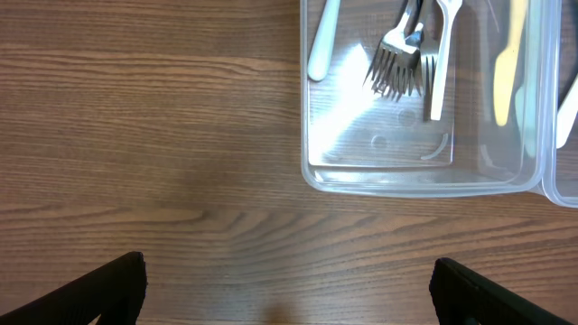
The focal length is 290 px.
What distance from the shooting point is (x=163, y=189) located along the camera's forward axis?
30.7cm

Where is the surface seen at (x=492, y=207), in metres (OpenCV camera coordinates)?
(0.223, 0.048, 0.321)

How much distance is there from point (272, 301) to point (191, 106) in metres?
0.224

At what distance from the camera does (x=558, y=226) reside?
325 millimetres

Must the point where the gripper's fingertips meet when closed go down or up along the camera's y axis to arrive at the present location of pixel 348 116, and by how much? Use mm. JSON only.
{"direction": "up", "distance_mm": 84}

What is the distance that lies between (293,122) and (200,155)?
10.4 cm

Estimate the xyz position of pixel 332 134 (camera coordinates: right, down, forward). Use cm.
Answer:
(4.5, -3.2, 31.0)

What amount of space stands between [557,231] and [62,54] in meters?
0.564

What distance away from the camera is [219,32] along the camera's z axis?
0.301 metres

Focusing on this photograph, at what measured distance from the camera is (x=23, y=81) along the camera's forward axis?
11.65 inches

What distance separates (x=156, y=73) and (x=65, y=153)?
0.126m

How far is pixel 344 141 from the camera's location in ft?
1.021

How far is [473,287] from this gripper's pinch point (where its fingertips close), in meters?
0.052

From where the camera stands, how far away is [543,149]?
0.219 metres

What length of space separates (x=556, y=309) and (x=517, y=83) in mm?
258

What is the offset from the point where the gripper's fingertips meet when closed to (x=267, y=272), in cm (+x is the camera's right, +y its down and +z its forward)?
(-2.3, 8.3, 22.0)

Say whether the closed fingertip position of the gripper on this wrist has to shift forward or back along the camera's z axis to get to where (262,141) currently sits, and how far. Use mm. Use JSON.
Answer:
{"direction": "forward", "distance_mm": 213}

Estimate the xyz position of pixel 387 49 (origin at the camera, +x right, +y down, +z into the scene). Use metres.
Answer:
(0.102, -0.119, 0.304)

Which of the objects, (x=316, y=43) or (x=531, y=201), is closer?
(x=316, y=43)

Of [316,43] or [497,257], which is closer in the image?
[316,43]

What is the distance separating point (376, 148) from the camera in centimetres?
31.3

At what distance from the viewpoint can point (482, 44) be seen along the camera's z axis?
31.1 centimetres

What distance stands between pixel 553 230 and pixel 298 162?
296 millimetres

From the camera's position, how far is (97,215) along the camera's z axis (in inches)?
12.01
